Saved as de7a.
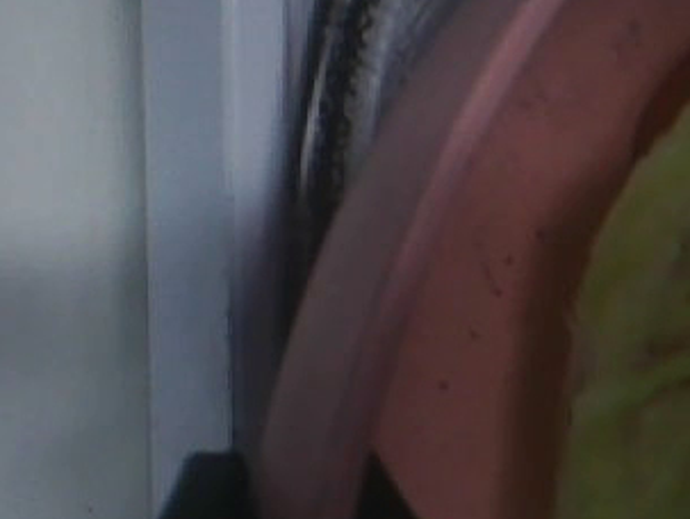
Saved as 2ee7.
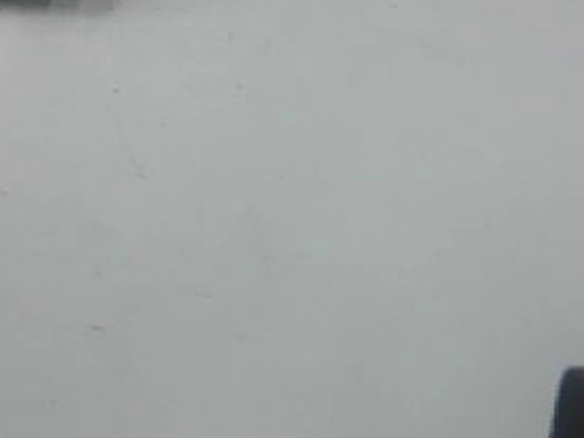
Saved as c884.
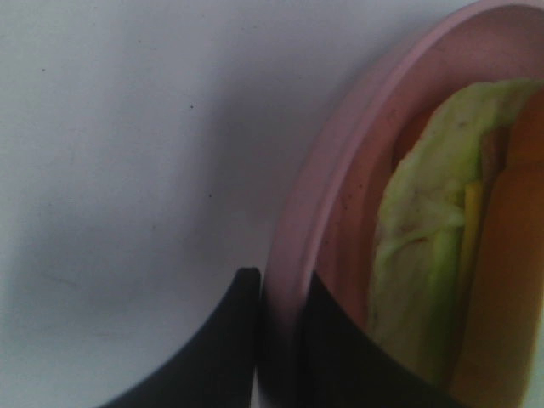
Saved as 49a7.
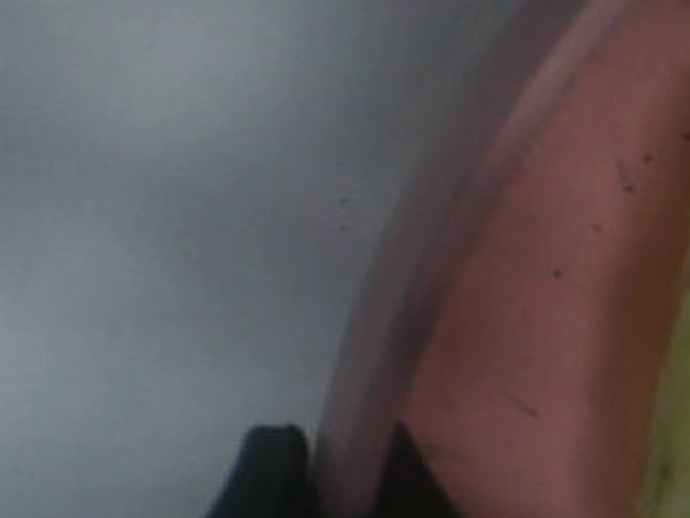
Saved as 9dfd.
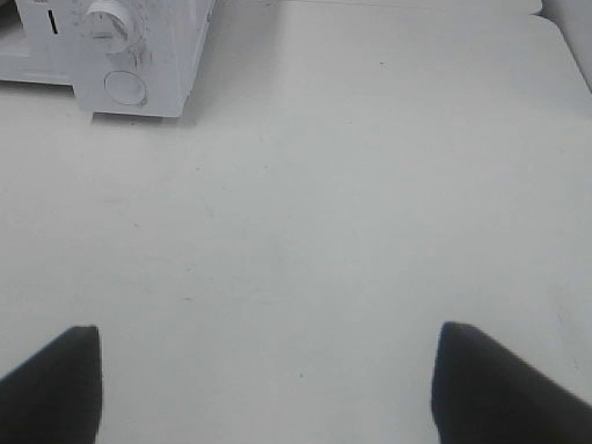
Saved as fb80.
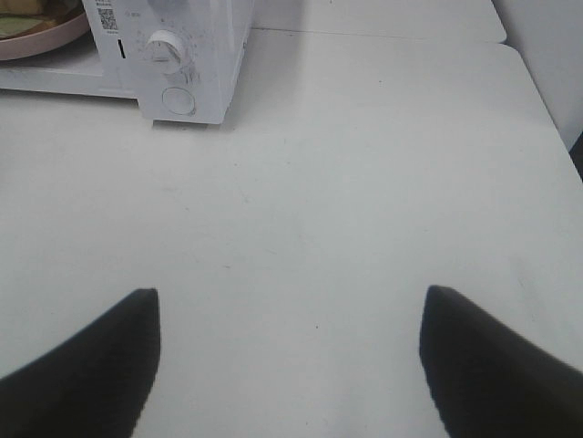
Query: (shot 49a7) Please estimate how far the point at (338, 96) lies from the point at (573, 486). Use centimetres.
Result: 10.0 cm
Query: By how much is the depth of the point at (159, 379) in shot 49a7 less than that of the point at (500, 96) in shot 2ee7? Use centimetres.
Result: 29.1 cm
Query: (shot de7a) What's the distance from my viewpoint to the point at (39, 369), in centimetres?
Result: 17.4 cm
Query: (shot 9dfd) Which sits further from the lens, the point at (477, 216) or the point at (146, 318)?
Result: the point at (477, 216)
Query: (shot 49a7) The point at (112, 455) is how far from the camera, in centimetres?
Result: 22.2 cm
